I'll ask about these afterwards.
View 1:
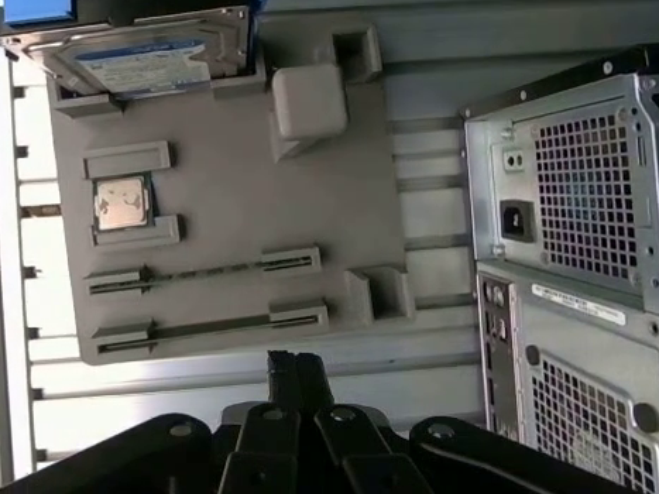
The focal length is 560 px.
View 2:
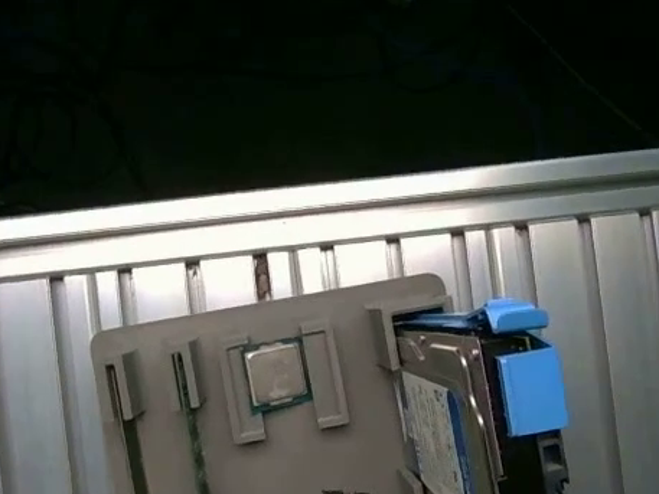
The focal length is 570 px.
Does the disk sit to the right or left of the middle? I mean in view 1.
Left
